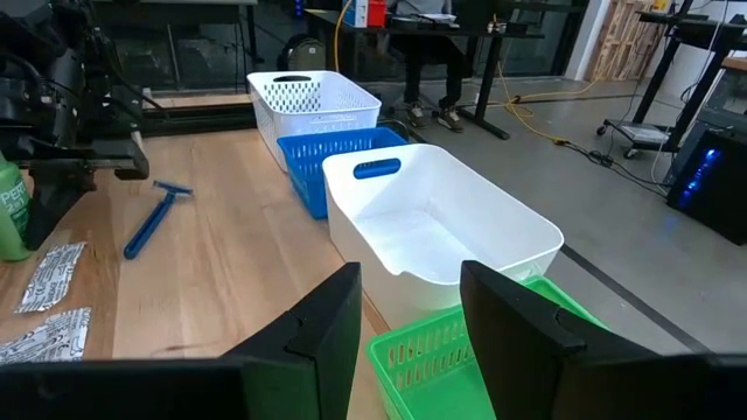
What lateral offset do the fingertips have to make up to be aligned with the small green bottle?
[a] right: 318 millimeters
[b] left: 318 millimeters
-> [b]
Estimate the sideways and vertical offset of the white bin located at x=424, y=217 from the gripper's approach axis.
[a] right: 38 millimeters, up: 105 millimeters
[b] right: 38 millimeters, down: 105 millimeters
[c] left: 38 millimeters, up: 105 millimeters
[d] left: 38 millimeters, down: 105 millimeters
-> [b]
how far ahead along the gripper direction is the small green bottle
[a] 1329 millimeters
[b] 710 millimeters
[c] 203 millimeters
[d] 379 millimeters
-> [c]
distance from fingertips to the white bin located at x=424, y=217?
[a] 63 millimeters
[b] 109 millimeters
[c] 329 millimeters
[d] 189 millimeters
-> [c]
